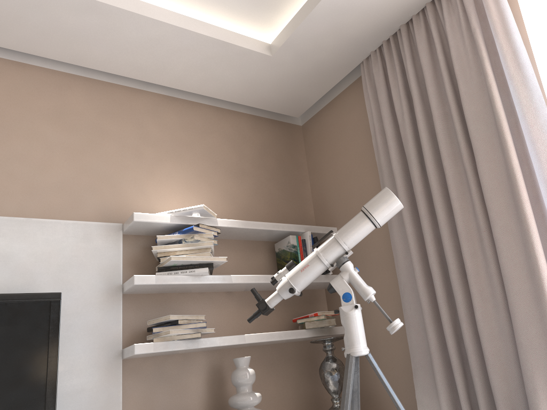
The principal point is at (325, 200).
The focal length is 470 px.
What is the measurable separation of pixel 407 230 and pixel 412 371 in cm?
78

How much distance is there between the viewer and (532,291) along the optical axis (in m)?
1.84

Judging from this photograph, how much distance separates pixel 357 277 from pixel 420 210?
636 millimetres

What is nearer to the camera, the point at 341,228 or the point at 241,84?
the point at 341,228

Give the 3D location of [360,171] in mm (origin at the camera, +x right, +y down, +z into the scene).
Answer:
(229, -190, 3060)

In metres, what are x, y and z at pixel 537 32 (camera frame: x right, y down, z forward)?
(0.94, -0.74, 2.08)

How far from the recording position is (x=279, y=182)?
131 inches

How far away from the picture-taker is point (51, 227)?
2.32m

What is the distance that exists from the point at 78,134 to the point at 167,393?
4.88 ft

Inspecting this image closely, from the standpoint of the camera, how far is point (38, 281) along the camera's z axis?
2211 millimetres

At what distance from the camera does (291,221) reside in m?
3.28

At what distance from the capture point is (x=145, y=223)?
2449 mm

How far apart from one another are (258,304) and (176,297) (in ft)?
2.70

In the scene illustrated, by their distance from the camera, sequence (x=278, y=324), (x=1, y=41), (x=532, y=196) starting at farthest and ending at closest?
(x=278, y=324) > (x=1, y=41) > (x=532, y=196)

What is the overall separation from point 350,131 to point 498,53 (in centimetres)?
116

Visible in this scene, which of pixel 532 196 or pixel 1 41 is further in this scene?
pixel 1 41

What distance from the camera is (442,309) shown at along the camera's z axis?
2.21 metres

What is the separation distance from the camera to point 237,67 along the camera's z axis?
288cm

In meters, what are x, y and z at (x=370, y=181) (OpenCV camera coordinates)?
(0.29, -0.12, 2.97)

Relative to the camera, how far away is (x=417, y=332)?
2400 mm

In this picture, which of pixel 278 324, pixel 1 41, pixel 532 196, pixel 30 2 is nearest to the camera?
pixel 532 196

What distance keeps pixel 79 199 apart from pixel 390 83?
183 centimetres

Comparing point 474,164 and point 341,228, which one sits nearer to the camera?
point 341,228
